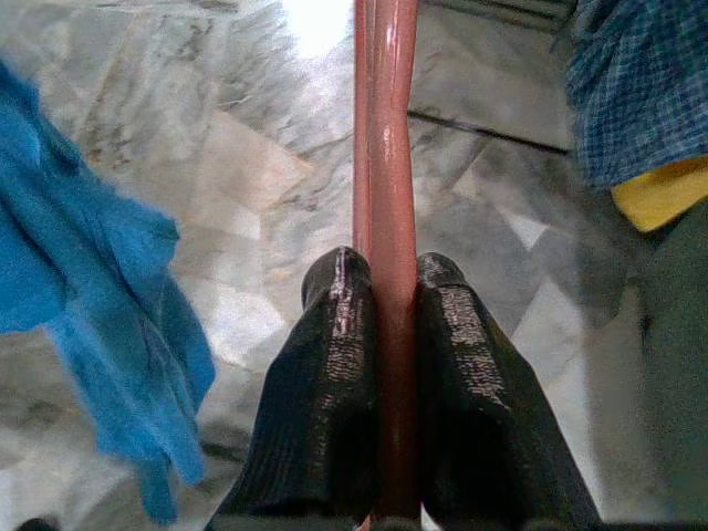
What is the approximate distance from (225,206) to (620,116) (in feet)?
2.46

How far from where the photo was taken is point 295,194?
101.8 cm

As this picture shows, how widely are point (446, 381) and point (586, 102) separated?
784 mm

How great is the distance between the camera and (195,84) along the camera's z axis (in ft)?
3.89

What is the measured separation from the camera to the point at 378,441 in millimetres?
65

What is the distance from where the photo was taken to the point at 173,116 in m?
1.11

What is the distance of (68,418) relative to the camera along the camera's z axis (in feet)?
2.41

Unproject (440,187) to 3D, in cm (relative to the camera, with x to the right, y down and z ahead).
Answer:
(21.3, -17.4, 108.6)

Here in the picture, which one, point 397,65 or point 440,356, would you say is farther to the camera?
point 397,65

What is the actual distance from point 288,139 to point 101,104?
0.47 m

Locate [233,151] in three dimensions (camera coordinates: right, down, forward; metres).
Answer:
(-0.283, -0.258, 1.068)

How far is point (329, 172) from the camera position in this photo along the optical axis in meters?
1.07

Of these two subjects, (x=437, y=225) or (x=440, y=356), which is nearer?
(x=440, y=356)

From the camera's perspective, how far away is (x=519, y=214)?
106.7cm

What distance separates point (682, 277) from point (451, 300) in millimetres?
949

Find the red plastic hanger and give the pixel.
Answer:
(382,133)

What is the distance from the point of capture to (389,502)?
6.5 cm

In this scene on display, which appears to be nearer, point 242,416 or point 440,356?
point 440,356
